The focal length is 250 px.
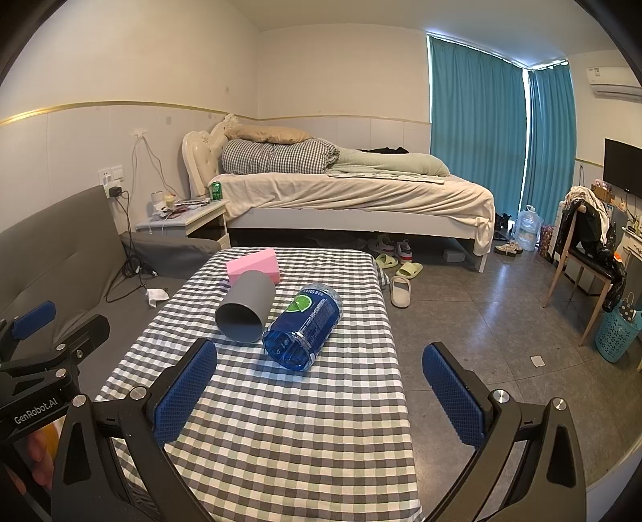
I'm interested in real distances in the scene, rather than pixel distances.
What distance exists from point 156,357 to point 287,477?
0.809ft

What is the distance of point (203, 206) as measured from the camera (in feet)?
4.21

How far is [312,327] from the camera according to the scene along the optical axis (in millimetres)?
281

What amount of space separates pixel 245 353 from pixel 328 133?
9.341ft

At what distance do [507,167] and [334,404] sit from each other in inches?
143.60

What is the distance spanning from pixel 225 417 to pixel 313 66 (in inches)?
128.47

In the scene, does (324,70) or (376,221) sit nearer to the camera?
(376,221)

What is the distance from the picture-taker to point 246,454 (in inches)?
7.18

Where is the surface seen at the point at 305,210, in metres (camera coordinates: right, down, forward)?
(-0.096, -0.366, 1.502)

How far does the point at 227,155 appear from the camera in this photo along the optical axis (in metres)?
1.59

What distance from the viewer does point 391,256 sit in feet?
5.55

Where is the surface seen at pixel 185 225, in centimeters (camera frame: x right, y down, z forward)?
(-65.2, -21.4, 106.0)

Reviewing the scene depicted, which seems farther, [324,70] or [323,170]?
[324,70]

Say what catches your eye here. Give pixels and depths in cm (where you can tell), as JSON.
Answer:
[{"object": "checked table", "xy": [281, 422], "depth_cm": 22.1}, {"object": "pink block", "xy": [253, 265]}, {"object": "blue plastic bottle", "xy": [303, 331], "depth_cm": 26.8}]

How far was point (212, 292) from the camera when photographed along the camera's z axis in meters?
0.44

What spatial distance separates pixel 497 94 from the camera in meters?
1.99

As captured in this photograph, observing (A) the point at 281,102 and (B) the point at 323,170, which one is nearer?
(B) the point at 323,170

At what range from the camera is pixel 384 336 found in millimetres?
338
